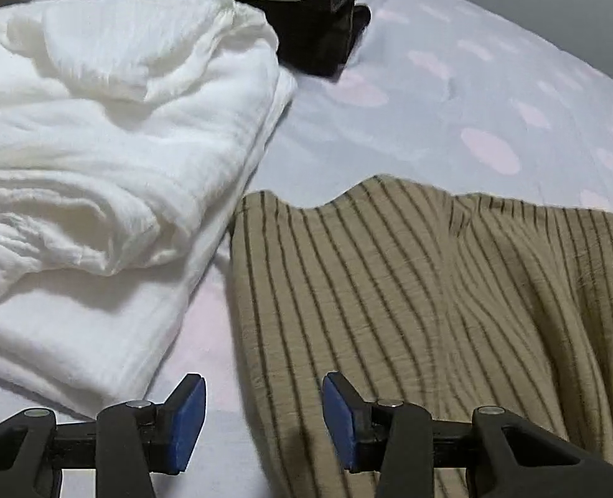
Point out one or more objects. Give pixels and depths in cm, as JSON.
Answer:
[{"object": "loosely folded white cloth", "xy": [46, 183], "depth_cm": 17.4}]

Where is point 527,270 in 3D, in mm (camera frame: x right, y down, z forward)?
(156, 14, 299)

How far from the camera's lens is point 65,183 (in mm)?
172

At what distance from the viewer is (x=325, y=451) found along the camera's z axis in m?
0.183

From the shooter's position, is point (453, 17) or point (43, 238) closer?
point (43, 238)

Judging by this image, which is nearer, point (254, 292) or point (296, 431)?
point (296, 431)

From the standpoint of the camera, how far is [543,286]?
285 mm

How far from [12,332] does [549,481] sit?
0.652 feet

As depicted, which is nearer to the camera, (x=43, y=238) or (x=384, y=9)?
(x=43, y=238)

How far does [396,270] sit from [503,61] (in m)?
0.618

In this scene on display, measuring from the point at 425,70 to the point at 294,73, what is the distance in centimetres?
19.8

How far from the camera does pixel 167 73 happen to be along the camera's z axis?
0.802 ft

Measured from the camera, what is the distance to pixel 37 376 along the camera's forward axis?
0.173 m

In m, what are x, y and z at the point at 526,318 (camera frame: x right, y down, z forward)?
(0.146, 0.044, 0.279)

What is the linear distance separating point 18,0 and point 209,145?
1.477m

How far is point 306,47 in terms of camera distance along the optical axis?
1.426ft

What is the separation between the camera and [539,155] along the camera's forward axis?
1.555 ft

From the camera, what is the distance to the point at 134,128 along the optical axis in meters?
0.224
